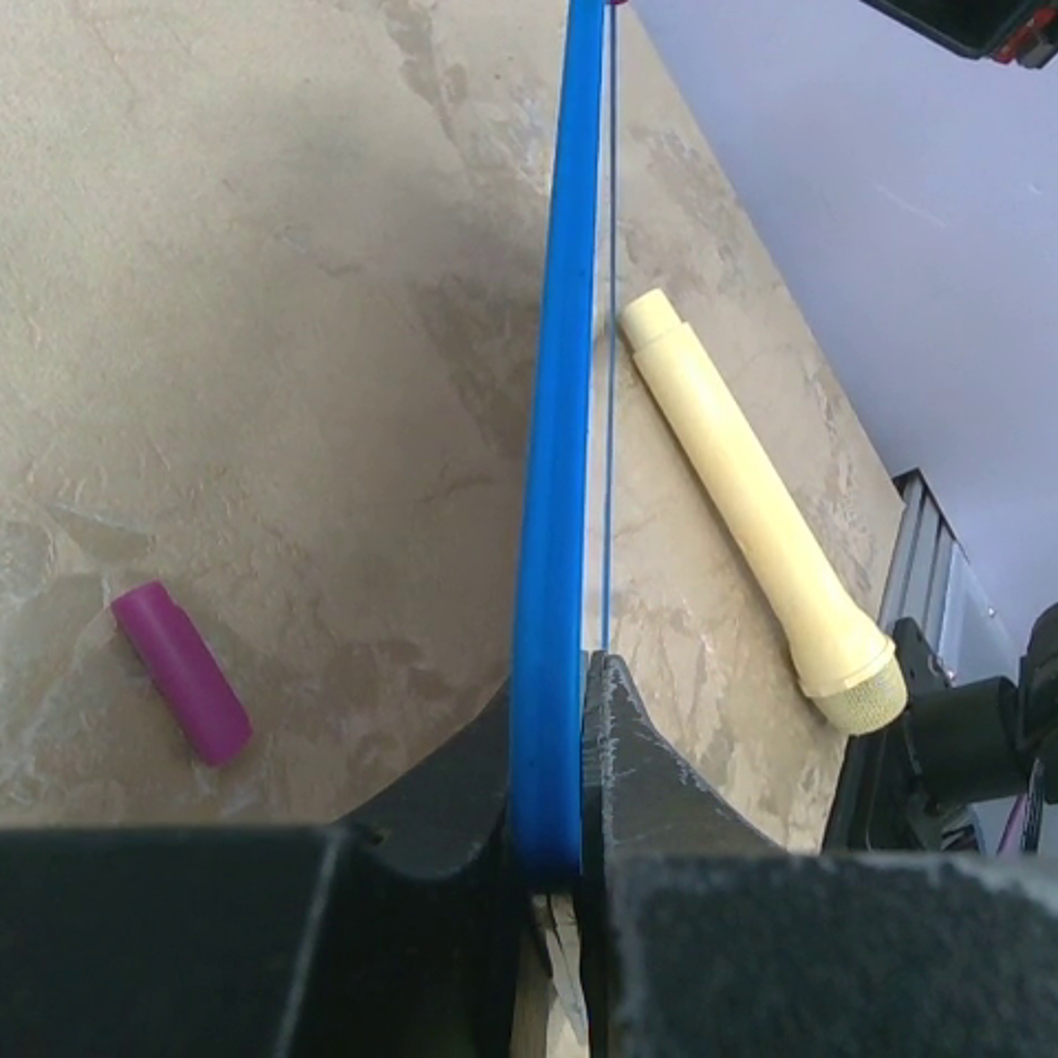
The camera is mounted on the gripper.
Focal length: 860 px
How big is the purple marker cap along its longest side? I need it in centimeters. The actual length of the purple marker cap is close to 4.1 centimetres.
